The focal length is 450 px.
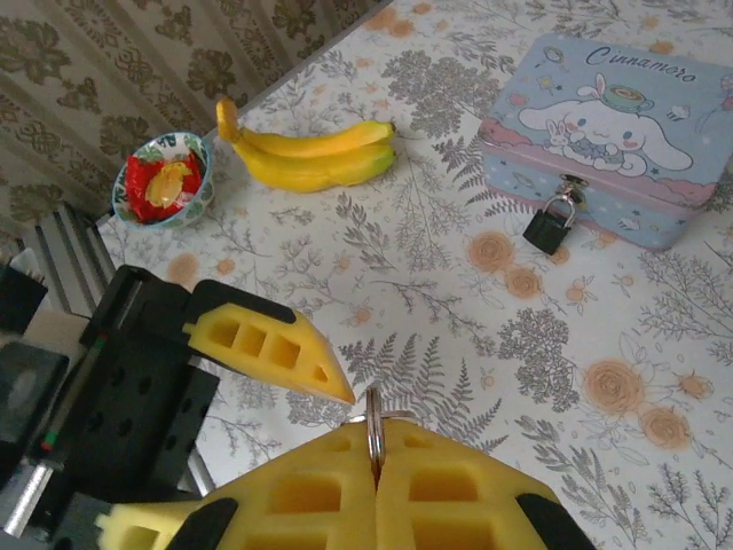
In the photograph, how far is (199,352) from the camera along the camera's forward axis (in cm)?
16.8

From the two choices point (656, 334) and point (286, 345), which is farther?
point (656, 334)

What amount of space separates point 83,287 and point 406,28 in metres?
0.504

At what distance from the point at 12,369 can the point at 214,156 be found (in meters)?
0.476

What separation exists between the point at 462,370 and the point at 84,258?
0.472m

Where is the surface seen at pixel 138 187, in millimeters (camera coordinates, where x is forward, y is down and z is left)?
(502, -99, 262)

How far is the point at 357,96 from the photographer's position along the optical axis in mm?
530

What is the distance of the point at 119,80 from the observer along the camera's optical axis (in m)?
0.535

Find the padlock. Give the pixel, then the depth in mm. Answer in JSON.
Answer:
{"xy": [550, 226], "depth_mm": 375}

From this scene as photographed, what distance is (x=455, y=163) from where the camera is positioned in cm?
45.6

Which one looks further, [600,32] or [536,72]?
[600,32]

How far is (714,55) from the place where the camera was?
1.400 feet

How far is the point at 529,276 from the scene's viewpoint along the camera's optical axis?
1.278 feet

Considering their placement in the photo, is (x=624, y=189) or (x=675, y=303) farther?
(x=675, y=303)

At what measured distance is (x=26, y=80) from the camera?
0.482 meters

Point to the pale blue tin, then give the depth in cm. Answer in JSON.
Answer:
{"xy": [607, 126], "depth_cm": 34.4}

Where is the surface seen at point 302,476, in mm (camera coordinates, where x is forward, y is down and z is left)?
(71, 32, 11)

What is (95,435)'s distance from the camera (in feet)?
0.504

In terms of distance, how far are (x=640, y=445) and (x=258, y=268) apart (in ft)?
1.213
